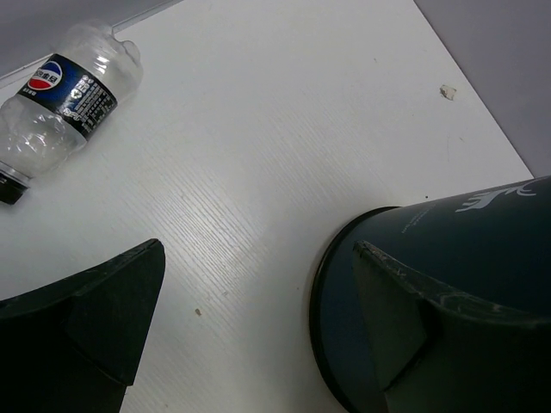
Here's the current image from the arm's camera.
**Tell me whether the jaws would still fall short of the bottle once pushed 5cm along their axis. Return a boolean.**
True

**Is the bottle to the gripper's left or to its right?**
Left

